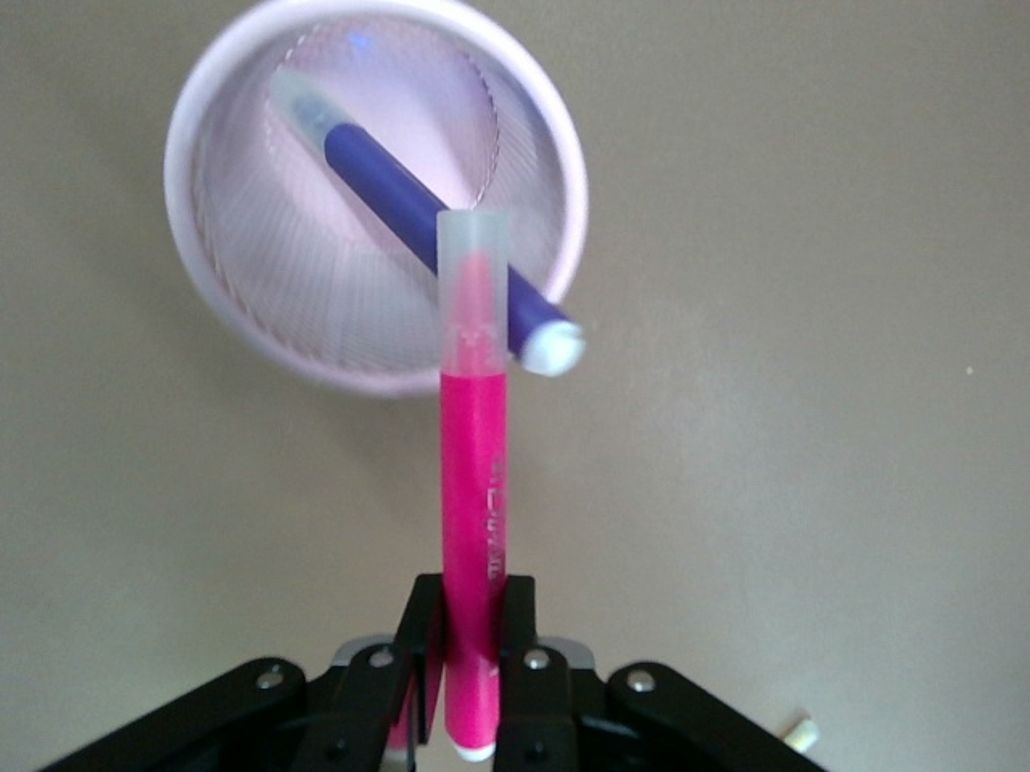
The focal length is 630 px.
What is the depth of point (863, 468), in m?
0.36
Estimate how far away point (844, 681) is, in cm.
49.2
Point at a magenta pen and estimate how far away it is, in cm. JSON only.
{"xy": [473, 484], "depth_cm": 13.6}
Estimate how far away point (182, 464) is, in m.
0.27
